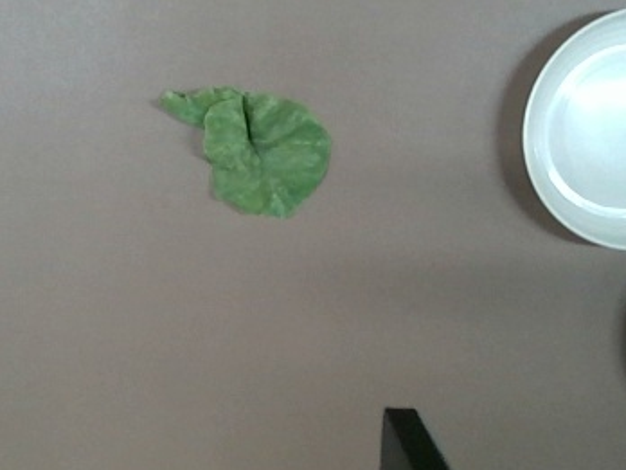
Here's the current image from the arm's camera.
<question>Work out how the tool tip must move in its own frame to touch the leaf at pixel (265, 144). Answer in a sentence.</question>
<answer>In the end effector's own frame, reaching the leaf at pixel (265, 144) takes a move of 46 millimetres to the right, 54 millimetres up and 420 millimetres forward.</answer>
